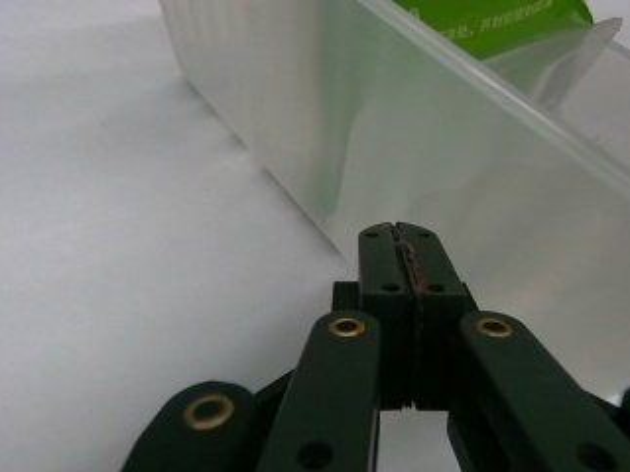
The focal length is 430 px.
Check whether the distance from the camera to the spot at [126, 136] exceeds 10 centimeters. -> yes
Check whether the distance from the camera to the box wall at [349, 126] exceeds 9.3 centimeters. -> yes
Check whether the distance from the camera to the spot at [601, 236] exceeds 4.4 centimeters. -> yes
